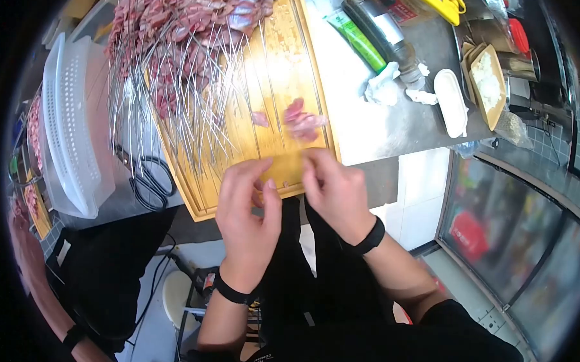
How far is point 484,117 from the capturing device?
24.9 cm

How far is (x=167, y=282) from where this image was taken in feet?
3.071

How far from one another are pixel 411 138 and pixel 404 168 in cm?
106.2

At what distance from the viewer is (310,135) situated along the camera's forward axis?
268mm

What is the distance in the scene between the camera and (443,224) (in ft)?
4.645

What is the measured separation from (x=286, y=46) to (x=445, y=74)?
0.998 ft

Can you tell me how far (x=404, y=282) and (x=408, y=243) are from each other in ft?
5.284

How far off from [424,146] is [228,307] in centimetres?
44.2

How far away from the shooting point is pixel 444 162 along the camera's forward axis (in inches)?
49.40

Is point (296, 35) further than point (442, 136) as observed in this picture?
No

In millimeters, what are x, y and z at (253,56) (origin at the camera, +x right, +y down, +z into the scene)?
(-54, -174, 235)

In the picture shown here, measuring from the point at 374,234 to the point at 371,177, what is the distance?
3.221 ft

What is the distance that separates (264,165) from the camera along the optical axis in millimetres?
217

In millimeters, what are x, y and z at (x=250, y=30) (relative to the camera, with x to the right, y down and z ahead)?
(-56, -195, 197)

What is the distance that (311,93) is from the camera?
0.262 m

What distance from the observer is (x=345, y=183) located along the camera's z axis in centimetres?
22.8

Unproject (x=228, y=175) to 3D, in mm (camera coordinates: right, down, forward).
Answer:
(-66, -6, 206)

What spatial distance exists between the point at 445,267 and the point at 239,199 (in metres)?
2.054

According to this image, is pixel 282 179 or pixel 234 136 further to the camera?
pixel 282 179

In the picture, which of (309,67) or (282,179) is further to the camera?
(282,179)

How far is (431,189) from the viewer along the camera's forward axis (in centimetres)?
132.9
